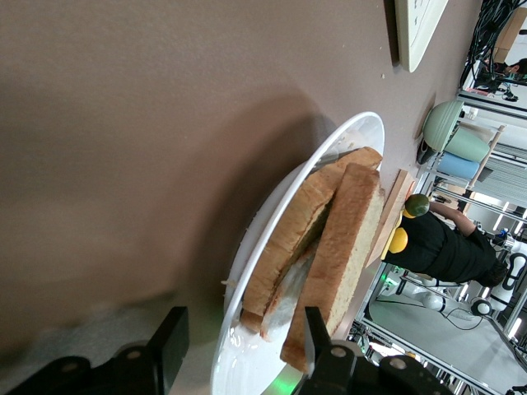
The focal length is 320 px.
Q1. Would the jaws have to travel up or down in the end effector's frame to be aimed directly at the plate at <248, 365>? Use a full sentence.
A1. To aim directly at the plate at <248, 365>, the end effector must shift, in its own frame, down.

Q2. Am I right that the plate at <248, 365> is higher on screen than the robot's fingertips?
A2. No.

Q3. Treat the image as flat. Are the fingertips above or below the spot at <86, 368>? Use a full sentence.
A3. The fingertips appear above the spot at <86, 368> in the image.

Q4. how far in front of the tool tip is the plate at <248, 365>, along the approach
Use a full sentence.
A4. Measured along the approach axis, the fingertips are short of the plate at <248, 365> by 2.5in.

